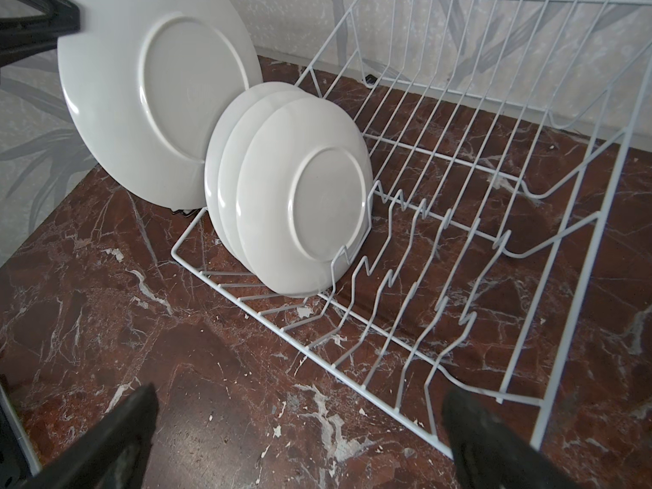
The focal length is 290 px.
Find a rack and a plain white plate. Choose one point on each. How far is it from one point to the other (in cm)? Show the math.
Rack: at (490, 91), depth ~ 43.2 cm
Plain white plate: at (158, 61), depth ~ 23.0 cm
Gap in the image plane ~ 40.7 cm
Depth gap = 43.2 - 23.0 = 20.2 cm
Total distance = sqrt(gap in the image plane**2 + depth gap**2) = sqrt(40.7**2 + 20.2**2) = 45.4 cm
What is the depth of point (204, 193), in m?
0.29
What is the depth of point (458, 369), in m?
0.30
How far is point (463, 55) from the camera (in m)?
0.42
